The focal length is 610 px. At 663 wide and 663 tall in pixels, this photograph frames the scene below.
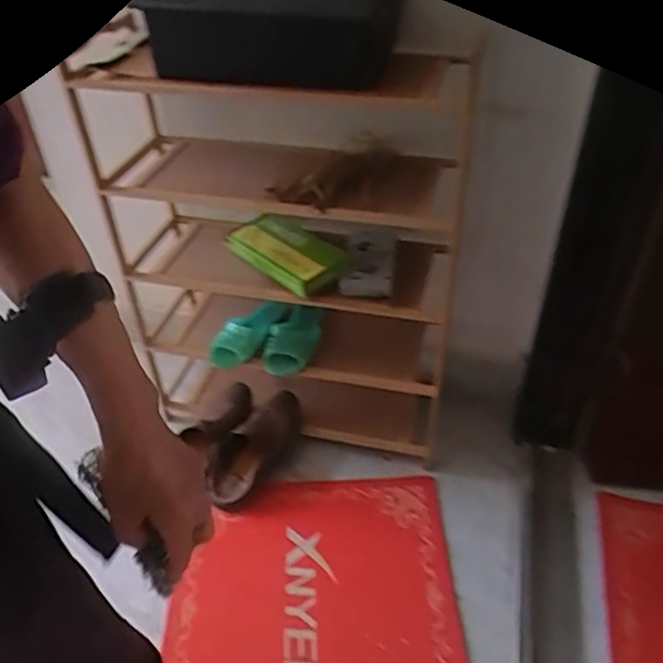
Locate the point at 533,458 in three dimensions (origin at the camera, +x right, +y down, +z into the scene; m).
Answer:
(0.440, 0.276, 1.332)

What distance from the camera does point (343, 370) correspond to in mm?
1299

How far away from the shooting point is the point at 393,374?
1254 mm

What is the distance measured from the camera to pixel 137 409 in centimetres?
43.9

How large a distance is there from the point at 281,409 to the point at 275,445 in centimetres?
8.1

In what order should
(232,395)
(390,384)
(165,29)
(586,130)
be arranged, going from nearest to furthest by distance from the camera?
(165,29)
(586,130)
(390,384)
(232,395)

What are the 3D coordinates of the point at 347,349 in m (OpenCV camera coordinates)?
(0.035, 0.038, 1.316)

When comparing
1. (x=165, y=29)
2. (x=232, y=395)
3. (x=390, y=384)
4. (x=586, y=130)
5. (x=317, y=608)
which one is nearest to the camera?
(x=165, y=29)

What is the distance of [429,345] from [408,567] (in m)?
0.438

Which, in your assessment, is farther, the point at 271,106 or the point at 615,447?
the point at 615,447

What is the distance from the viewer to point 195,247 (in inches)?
52.57

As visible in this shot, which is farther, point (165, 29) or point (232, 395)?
point (232, 395)

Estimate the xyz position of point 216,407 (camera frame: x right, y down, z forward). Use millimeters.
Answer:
(-269, 177, 1435)

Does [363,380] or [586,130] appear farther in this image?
[363,380]

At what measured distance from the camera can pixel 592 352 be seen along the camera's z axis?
1183 mm

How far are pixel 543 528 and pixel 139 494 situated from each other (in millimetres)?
988

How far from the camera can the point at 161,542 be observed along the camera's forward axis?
453 millimetres

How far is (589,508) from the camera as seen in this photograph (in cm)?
123.0

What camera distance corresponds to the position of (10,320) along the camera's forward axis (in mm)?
435

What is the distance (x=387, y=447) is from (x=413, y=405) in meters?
0.131

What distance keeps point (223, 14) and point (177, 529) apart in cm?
74.4

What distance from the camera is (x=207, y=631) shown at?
3.584 feet

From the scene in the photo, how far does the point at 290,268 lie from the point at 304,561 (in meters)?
0.562
